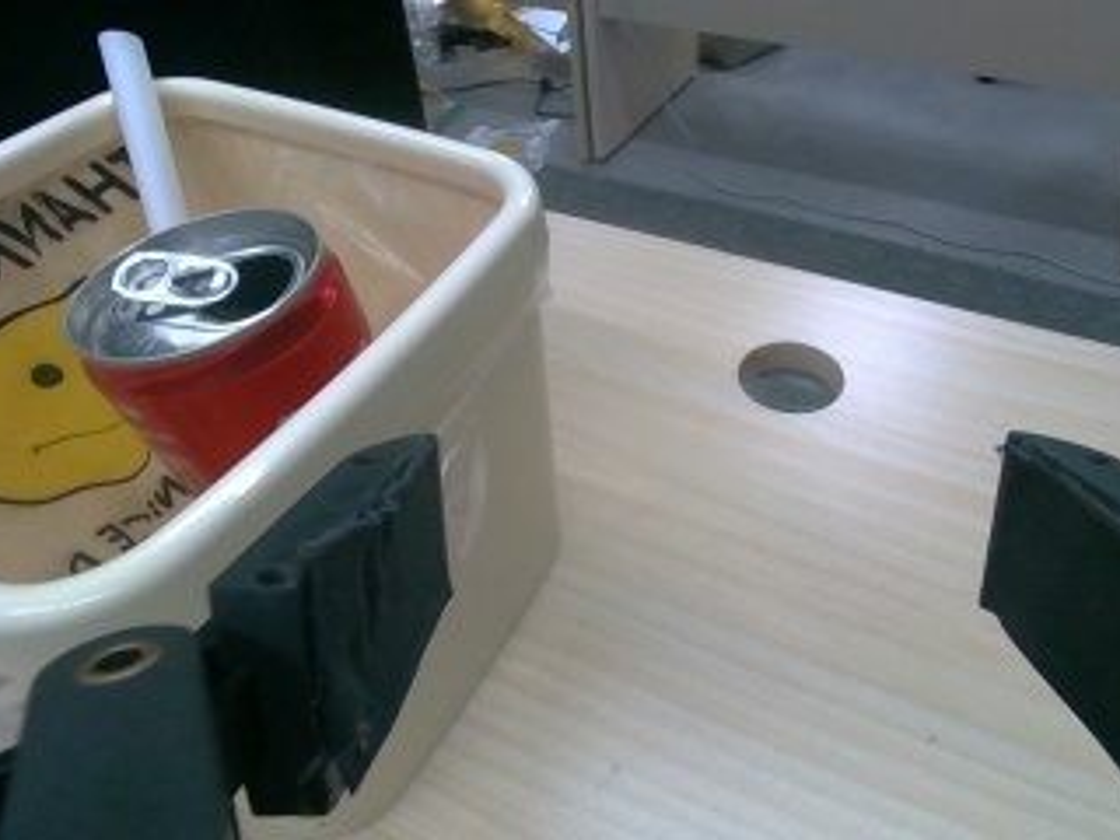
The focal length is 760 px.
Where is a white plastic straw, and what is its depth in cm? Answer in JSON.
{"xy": [124, 57], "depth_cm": 21.7}
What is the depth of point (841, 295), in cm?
40.7
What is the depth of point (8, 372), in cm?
23.0
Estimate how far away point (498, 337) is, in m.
0.194
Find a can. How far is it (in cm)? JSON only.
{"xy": [218, 323], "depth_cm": 15.5}
